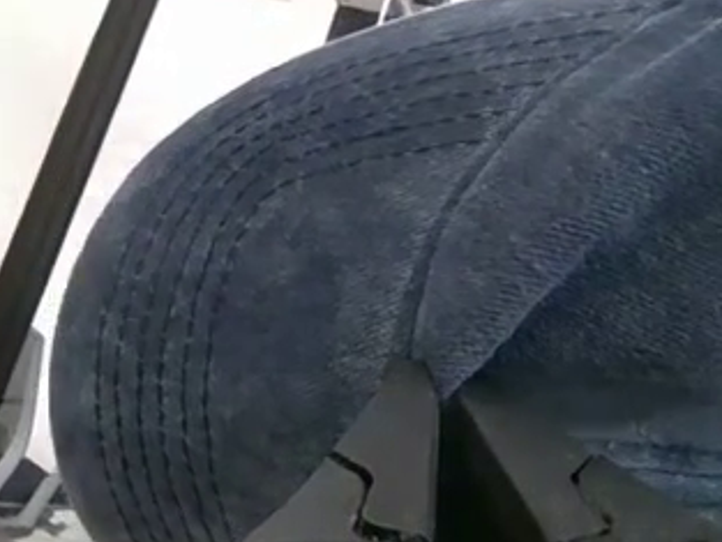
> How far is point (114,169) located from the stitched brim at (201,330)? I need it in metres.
3.577 metres
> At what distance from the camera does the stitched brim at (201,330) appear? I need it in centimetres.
12.1 centimetres
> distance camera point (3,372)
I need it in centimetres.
67.7 centimetres
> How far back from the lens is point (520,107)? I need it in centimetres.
11.5 centimetres
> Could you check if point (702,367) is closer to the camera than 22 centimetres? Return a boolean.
true
